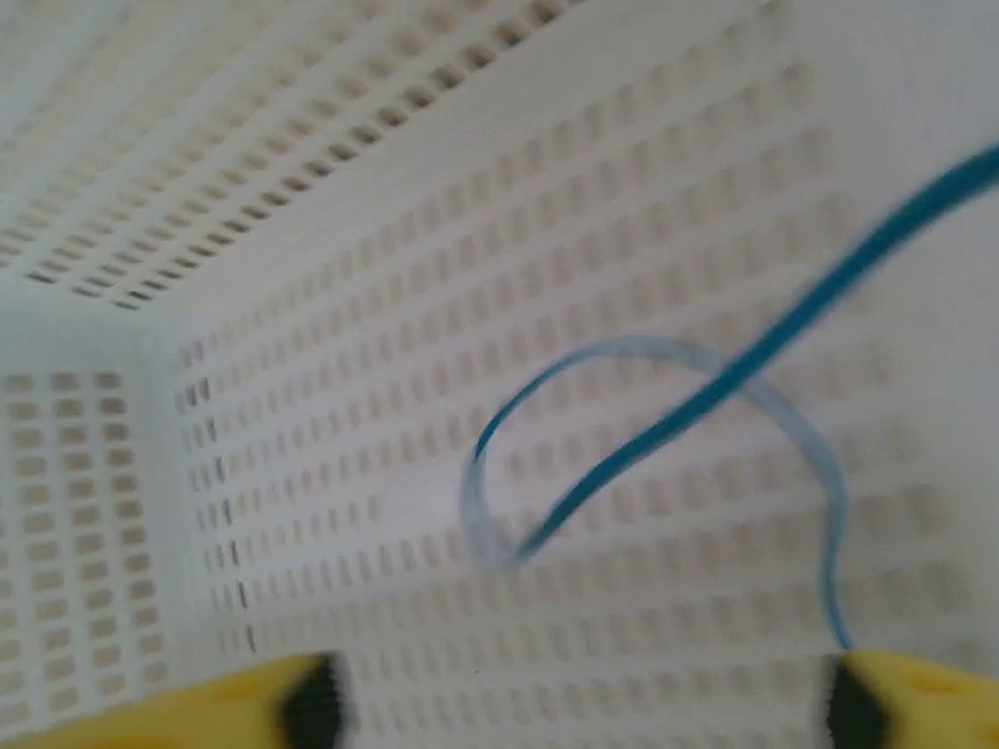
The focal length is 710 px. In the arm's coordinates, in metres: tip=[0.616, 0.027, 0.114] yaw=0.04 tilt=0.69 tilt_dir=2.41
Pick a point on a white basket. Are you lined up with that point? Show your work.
White basket: pixel (308, 226)
Where the gripper would land if lowered vertically: (755, 582)
Gap right in the image ~ -0.138 m
Gap up in the image ~ 0.102 m
Image right, in the arm's axes = (cos(yaw), sin(yaw)) = (cos(0.04), sin(0.04)) = (0.999, 0.040)
Image up, in the arm's axes = (-sin(yaw), cos(yaw)) = (-0.040, 0.999)
Move = gap right * image right + gap up * image up = -0.138 * (0.999, 0.040) + 0.102 * (-0.040, 0.999) = (-0.142, 0.096) m
Goal = tip + move = (0.616, 0.027) + (-0.142, 0.096) = (0.474, 0.123) m
Length of the move = sqrt((-0.142)**2 + 0.096**2) = 0.171 m
Lined up (within 0.02 m)? 0.171 >= 0.02, so no
